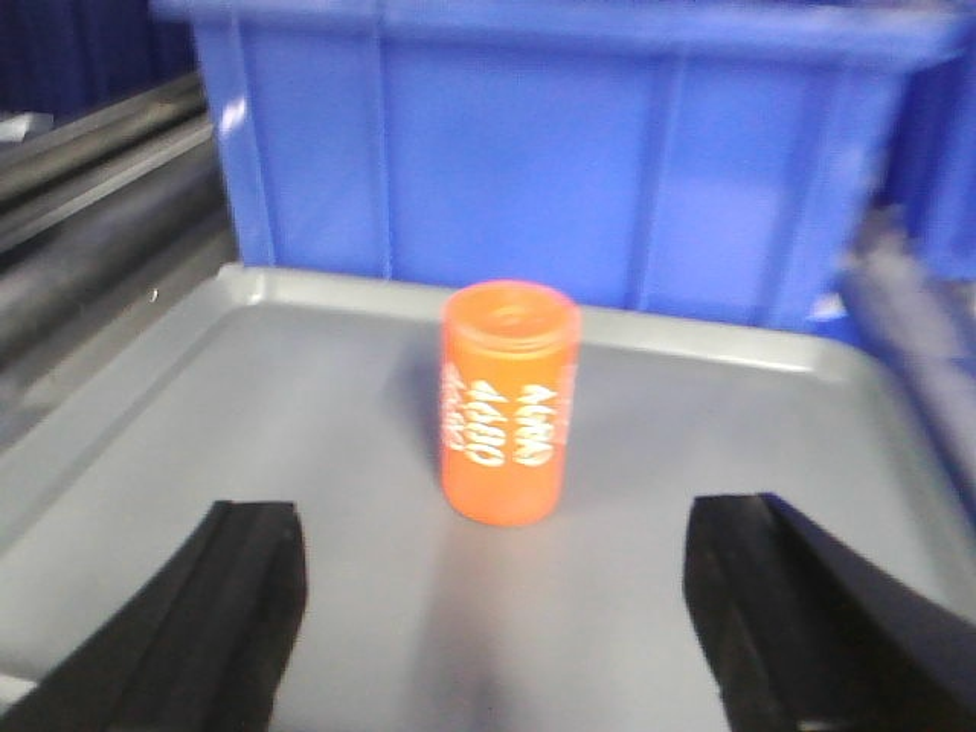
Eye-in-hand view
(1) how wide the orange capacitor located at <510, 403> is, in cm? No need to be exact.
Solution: About 5 cm.
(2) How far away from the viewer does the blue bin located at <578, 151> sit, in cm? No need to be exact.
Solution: About 37 cm.
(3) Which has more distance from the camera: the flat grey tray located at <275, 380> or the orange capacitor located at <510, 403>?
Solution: The flat grey tray.
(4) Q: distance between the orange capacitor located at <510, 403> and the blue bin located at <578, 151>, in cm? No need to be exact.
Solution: About 17 cm.
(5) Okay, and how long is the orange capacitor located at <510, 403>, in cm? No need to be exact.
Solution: About 9 cm.
